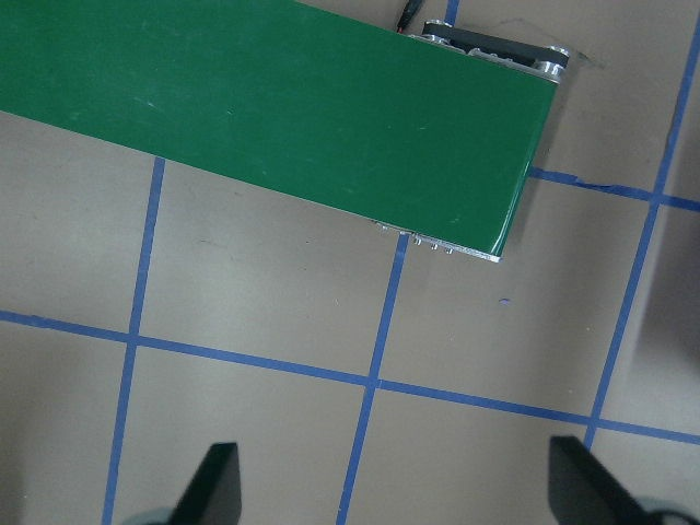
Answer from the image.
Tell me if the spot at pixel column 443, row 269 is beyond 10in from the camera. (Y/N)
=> Y
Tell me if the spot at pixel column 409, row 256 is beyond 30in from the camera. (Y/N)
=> N
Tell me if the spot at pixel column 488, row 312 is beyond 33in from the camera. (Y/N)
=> N
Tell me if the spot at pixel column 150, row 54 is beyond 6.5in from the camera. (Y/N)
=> Y
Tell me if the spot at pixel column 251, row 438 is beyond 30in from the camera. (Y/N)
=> N
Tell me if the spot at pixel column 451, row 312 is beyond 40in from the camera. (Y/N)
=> N
